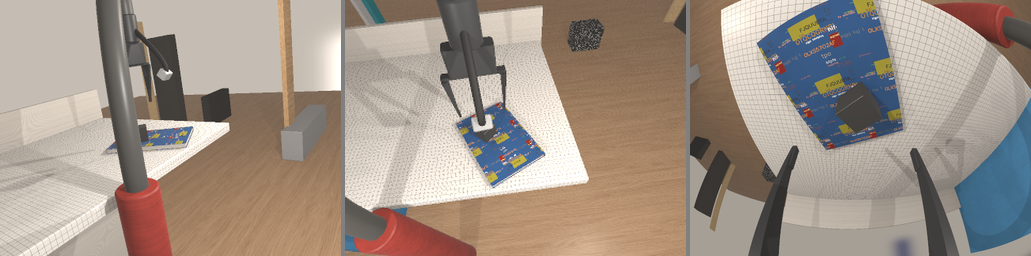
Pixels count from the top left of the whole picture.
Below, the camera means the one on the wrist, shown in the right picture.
If you measured from the camera, would the spot at x=882, y=106 or the spot at x=798, y=45 be closer?
A: the spot at x=798, y=45
B: the spot at x=882, y=106
A
Of the block seen at x=858, y=108 and the spot at x=900, y=99, which one is farther from the camera?
A: the spot at x=900, y=99
B: the block seen at x=858, y=108
A
Check if the spot at x=953, y=126 is closer to camera than the book seen at x=834, y=66.
A: No
B: Yes
A
which one closer to camera, the spot at x=955, y=52 or the spot at x=985, y=105?
A: the spot at x=985, y=105
B: the spot at x=955, y=52
B
